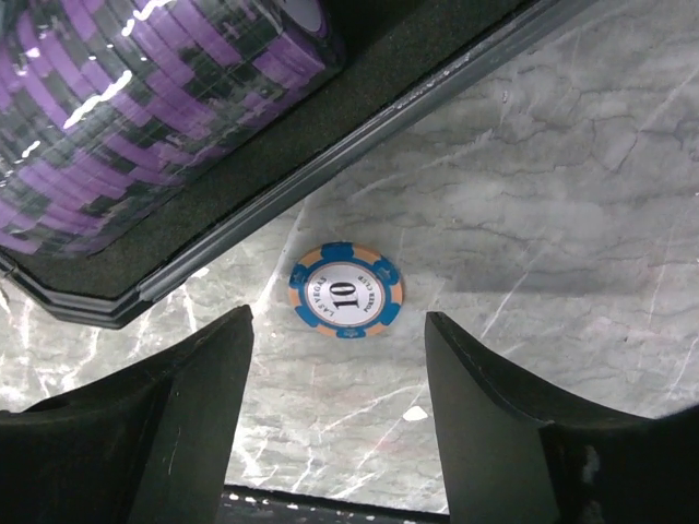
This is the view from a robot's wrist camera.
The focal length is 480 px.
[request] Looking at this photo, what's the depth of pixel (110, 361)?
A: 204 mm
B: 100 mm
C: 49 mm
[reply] A: 204 mm
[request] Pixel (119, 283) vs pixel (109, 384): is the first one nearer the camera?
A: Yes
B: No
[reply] B: No
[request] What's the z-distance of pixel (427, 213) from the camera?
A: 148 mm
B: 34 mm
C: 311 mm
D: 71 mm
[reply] A: 148 mm
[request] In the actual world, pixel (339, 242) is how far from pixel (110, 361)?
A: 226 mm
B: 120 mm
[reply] B: 120 mm
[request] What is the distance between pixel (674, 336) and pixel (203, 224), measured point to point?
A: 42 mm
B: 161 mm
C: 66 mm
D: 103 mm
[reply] B: 161 mm
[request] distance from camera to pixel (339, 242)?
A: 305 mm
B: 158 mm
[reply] B: 158 mm
